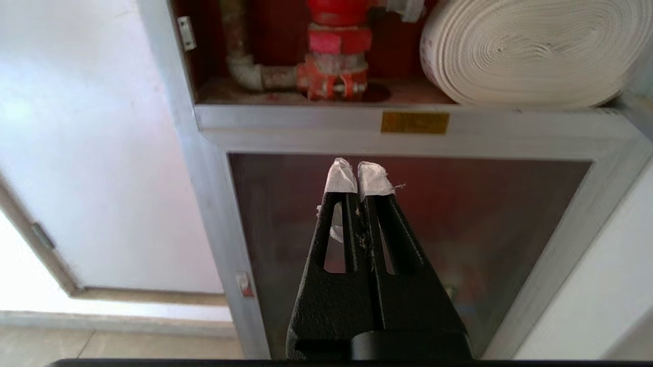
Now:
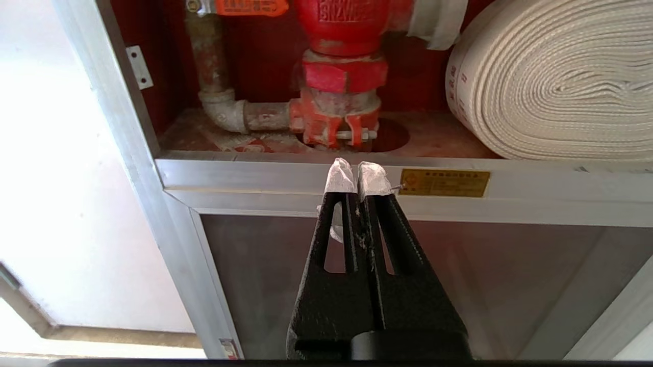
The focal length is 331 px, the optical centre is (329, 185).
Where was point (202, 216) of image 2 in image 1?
[228, 154]
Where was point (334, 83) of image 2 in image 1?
[331, 46]
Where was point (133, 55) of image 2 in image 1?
[182, 23]
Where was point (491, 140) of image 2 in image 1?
[451, 91]
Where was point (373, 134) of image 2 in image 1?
[362, 88]
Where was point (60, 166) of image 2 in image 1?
[98, 132]
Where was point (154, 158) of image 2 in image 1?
[193, 104]
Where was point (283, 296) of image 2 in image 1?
[291, 228]
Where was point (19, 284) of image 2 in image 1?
[53, 246]
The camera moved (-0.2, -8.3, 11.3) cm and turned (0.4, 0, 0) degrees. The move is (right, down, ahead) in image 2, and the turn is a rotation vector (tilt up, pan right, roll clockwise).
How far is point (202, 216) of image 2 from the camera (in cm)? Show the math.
Same point in image 1: (228, 154)
Lens distortion: small
With the camera's turn undone = (228, 154) rotated by (-0.4, 0, 0) degrees = (228, 156)
Shift in y = 156 - 216 = -60 px
Pixels from centre = 156 - 185 = -29 px
Depth = (focal length * move down - pixels from centre * move ahead) / shift = (331 * (-8.3) - (-29) * 11.3) / (-60) = (-2747.3 - (-327.7)) / (-60) = -2419.6 / (-60) = 40.3 cm
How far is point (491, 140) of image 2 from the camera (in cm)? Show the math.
Same point in image 1: (451, 91)
Lens distortion: small
With the camera's turn undone = (451, 91) rotated by (-0.4, 0, 0) degrees = (451, 93)
Shift in y = 93 - 140 = -47 px
Pixels from centre = 93 - 185 = -92 px
Depth = (focal length * move down - pixels from centre * move ahead) / shift = (331 * (-8.3) - (-92) * 11.3) / (-47) = (-2747.3 - (-1039.6)) / (-47) = -1707.7 / (-47) = 36.3 cm
